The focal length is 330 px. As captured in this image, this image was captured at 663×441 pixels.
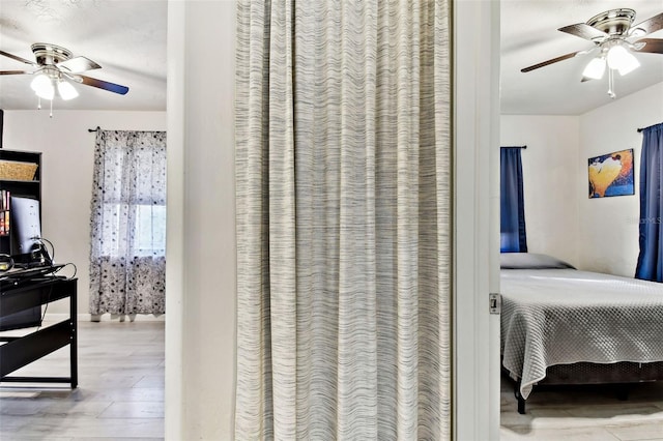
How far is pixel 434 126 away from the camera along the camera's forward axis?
111 cm

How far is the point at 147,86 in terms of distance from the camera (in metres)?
3.42

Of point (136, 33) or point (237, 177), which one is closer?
point (237, 177)

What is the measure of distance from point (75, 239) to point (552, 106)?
6.03 metres

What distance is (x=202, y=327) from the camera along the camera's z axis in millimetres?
1119

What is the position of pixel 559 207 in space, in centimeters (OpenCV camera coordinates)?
(293, -17, 429)

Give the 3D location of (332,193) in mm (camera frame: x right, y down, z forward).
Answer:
(2, -90, 1101)

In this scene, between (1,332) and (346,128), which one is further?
(1,332)

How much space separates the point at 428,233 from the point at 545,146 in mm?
4134

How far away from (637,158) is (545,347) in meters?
2.86

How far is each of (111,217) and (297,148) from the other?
13.2 ft

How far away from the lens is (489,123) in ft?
3.58

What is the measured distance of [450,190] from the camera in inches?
43.4

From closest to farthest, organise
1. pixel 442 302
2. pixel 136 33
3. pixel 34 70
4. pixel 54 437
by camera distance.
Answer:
pixel 442 302
pixel 54 437
pixel 136 33
pixel 34 70

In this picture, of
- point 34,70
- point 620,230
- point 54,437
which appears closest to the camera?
point 54,437

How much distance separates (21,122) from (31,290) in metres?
3.18

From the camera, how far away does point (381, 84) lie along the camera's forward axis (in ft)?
3.66

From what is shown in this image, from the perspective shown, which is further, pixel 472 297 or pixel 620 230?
pixel 620 230

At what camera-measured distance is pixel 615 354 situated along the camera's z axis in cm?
213

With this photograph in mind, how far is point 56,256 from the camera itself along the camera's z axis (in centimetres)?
418

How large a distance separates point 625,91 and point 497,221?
12.8 ft

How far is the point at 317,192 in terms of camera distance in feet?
3.62

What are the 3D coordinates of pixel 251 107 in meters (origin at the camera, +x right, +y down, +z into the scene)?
(-0.25, -0.36, 1.06)
